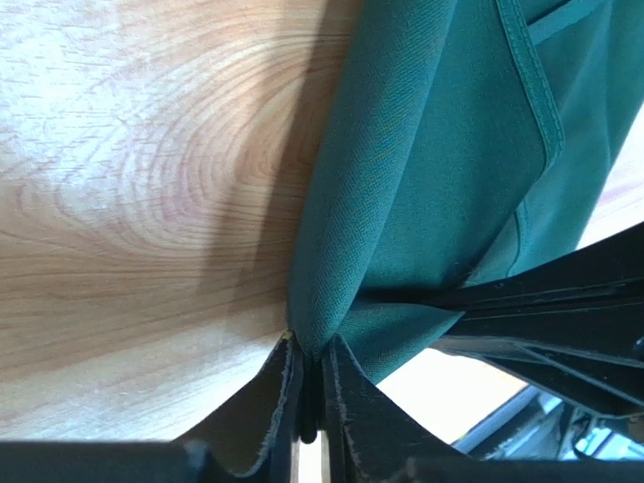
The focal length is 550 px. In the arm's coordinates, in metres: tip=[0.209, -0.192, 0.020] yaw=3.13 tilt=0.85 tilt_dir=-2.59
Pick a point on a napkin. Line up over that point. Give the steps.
Napkin: pixel (426, 158)
Where the gripper would land: (273, 322)
Offset right in the picture: about 0.058 m
Offset up in the picture: about 0.041 m
Picture right, in the arm's axes = (cos(yaw), sin(yaw)) = (cos(3.13), sin(3.13)) = (-1.000, 0.012)
Picture up, in the arm's axes = (-sin(yaw), cos(yaw)) = (-0.012, -1.000)
Move = offset right * picture right + offset up * picture up = 0.058 * (-1.000, 0.012) + 0.041 * (-0.012, -1.000) = (-0.058, -0.040) m
New position = tip + move = (0.209, -0.192) + (-0.058, -0.040) = (0.151, -0.232) m
Length of the move = sqrt((-0.058)^2 + (-0.040)^2) = 0.070 m
Lined up already (within 0.02 m)? 0.070 >= 0.02, so no
